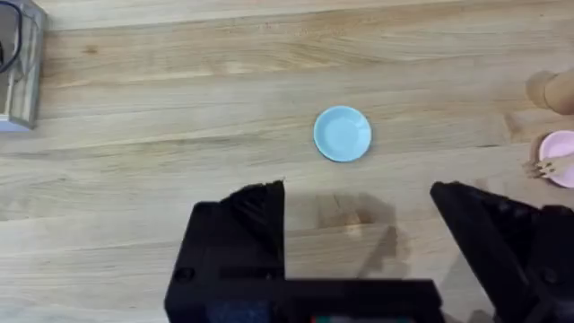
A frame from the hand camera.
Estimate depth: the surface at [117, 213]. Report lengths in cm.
About 44.1 centimetres
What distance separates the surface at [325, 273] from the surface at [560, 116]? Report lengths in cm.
About 40.5 centimetres
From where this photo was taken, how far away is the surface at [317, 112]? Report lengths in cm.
About 46.9 centimetres
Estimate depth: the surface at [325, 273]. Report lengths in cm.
About 42.6 centimetres
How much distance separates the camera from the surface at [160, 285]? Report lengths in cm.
About 42.3 centimetres
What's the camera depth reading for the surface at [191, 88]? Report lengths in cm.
About 47.5 centimetres
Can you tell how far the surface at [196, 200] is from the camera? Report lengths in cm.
About 44.3 centimetres
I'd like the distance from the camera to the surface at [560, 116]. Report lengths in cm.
About 46.7 centimetres
